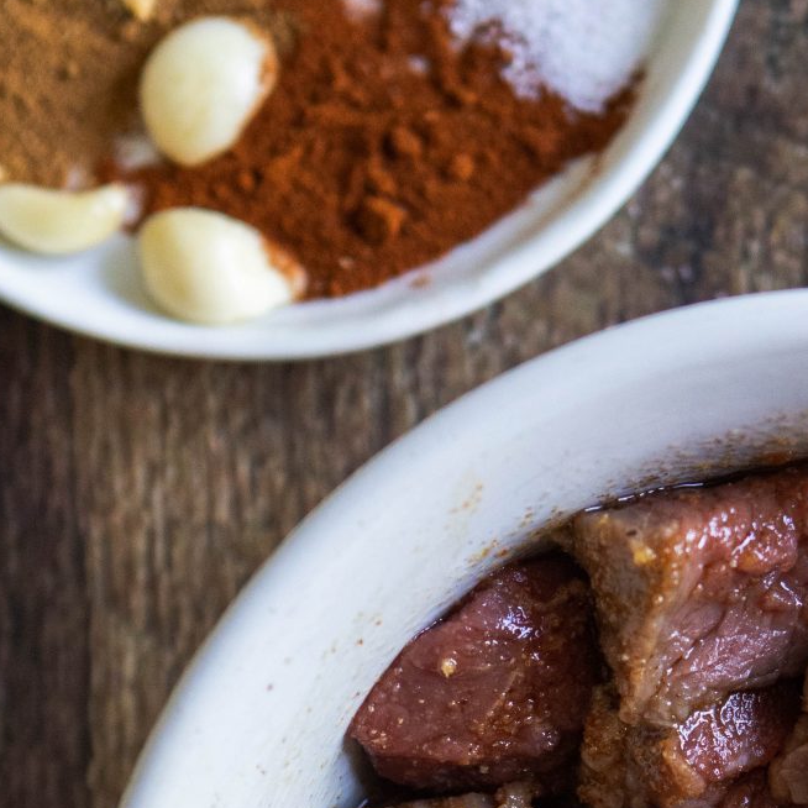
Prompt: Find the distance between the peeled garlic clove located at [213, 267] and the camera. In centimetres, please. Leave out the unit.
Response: 39.6

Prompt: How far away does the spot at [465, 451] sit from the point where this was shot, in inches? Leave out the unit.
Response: 12.5

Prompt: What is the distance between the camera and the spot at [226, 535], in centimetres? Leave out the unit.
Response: 39.8

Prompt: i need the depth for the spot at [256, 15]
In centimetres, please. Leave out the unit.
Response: 40.8

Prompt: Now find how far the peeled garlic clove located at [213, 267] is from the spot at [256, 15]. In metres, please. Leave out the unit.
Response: 0.042

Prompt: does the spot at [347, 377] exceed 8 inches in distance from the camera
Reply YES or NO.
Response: YES

